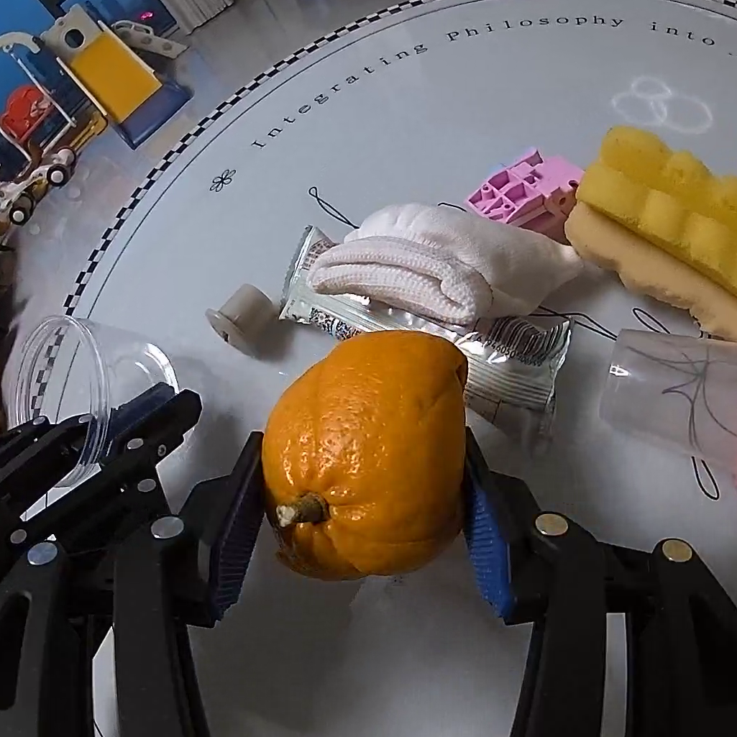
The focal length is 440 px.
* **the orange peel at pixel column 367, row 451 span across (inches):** 1.9
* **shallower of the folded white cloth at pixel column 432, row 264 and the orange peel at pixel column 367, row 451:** orange peel
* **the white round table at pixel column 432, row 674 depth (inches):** 4.6
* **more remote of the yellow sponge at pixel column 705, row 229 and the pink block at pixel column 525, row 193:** pink block
